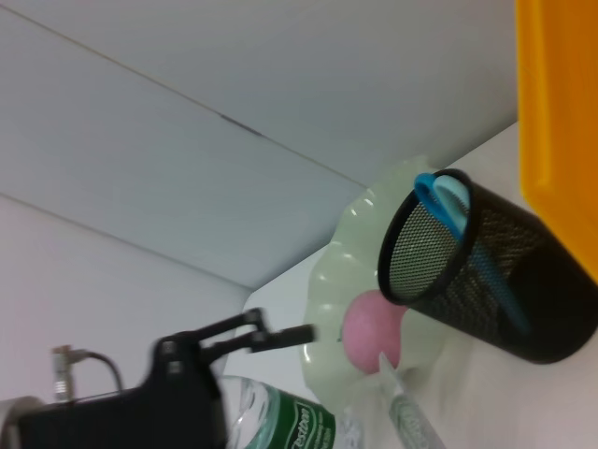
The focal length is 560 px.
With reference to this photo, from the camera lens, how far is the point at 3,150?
2.380 ft

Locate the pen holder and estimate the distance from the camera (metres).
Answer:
(486, 272), 0.293 metres

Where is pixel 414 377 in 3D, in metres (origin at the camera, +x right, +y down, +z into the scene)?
(0.086, 0.119, 0.445)

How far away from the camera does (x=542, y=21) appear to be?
27.6 centimetres

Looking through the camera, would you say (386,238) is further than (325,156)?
No

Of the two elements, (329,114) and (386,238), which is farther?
(329,114)

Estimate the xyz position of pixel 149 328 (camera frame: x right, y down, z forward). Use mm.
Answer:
(-241, 160, 884)

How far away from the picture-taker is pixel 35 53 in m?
0.549

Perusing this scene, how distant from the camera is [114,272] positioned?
34.70 inches

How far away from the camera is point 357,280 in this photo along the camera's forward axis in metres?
0.545

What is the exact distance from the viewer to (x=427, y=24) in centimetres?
41.2

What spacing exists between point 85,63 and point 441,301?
423 mm

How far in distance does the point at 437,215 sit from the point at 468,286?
0.178 feet

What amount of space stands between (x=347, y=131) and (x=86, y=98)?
10.86 inches

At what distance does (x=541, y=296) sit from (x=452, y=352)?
0.122 meters

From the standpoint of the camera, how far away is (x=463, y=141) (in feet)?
1.685

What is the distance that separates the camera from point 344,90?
0.492 meters

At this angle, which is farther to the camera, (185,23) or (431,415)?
(185,23)
